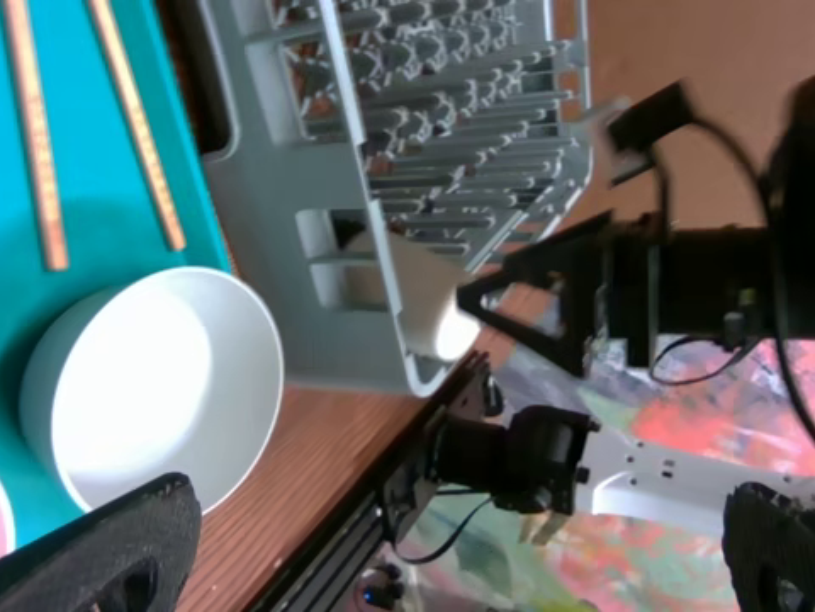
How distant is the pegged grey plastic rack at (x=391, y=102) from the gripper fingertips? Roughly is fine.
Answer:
About 390 mm
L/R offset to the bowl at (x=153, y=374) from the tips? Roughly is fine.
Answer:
Left 159 mm
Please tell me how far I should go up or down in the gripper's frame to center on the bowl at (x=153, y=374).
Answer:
Down 83 mm
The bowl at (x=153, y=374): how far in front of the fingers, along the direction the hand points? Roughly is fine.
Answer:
About 167 mm
